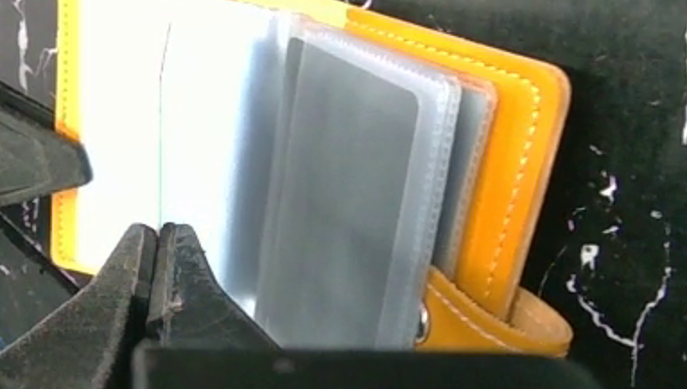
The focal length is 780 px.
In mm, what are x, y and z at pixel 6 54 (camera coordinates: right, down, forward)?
(-148, -61, 319)

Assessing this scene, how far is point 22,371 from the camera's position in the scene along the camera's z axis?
7.4cm

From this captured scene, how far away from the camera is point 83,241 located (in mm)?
242

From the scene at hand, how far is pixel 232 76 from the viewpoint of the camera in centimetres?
19.1

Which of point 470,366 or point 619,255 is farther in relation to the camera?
point 619,255

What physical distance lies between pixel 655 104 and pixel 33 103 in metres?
0.173

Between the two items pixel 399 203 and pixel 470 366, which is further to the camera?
pixel 399 203

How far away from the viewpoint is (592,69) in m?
0.149

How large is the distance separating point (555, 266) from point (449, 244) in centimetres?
2.3

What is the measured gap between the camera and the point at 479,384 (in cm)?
3.5

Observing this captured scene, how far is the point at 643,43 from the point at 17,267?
30.5cm

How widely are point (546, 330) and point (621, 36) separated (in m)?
0.054

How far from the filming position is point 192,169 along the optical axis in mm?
207

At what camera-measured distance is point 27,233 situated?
33.3 cm

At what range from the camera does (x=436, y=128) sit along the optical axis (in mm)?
144

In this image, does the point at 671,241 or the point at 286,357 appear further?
the point at 671,241

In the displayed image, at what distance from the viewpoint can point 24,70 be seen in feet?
1.012

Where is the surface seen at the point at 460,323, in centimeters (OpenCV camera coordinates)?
(2.0, 2.3, 14.9)

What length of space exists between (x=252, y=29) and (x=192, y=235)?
0.068m

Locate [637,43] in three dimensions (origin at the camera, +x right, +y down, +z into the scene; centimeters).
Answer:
(4.9, -2.6, 14.3)

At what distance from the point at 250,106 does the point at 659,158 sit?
0.090 metres
